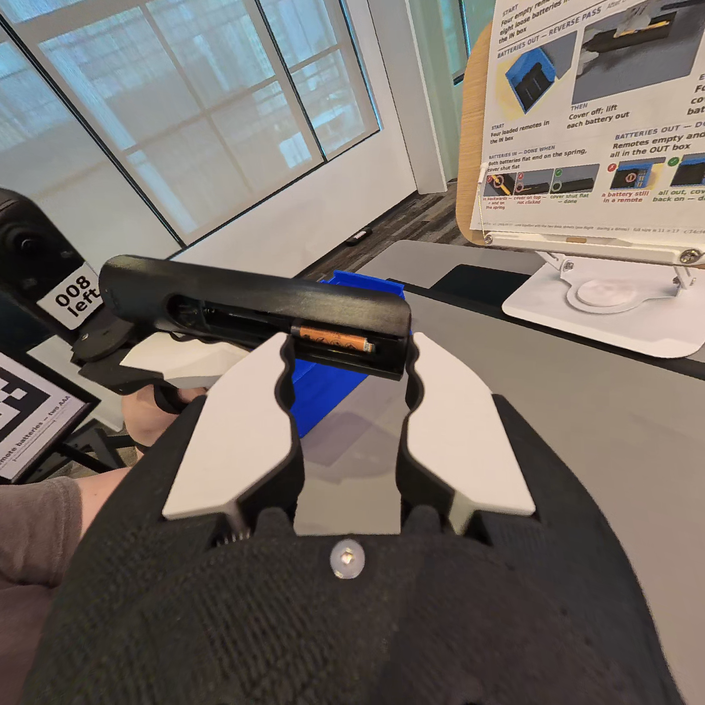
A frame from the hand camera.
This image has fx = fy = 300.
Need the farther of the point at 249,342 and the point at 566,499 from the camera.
point at 249,342
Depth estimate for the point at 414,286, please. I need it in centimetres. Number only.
65.2
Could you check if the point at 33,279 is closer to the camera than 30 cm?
yes
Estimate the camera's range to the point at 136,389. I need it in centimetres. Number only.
17.2
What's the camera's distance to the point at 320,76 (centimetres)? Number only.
261.0
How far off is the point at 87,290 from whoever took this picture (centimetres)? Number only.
20.4
